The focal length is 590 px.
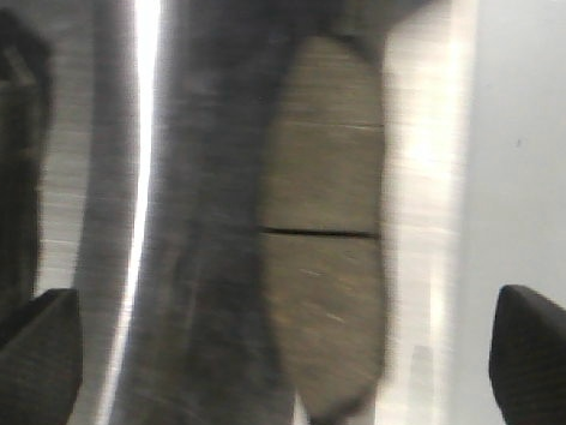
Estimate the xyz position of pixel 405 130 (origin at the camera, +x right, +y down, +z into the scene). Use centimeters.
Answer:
(3.6, -2.4, 17.2)

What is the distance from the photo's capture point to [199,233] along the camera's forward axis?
18.2 cm

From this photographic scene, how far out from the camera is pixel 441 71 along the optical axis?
0.559 feet

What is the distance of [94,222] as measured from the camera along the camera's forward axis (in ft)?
0.604

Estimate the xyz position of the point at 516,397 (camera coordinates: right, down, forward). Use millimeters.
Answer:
(40, 32, 105)

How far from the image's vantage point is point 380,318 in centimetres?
16.5

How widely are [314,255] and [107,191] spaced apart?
0.068 m

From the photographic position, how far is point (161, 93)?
0.180 m

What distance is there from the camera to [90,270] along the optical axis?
18.5 cm

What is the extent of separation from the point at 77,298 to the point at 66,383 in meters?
0.015

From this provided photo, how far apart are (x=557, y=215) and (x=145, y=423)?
0.464 ft

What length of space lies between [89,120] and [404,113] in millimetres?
96

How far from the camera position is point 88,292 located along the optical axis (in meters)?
0.185

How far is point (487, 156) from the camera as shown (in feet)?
0.588

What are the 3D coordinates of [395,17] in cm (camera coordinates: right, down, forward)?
(3.3, -5.7, 17.2)

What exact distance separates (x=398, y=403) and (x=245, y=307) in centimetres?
5.4

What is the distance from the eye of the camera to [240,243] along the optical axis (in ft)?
0.595

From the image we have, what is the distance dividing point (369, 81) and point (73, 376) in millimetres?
106
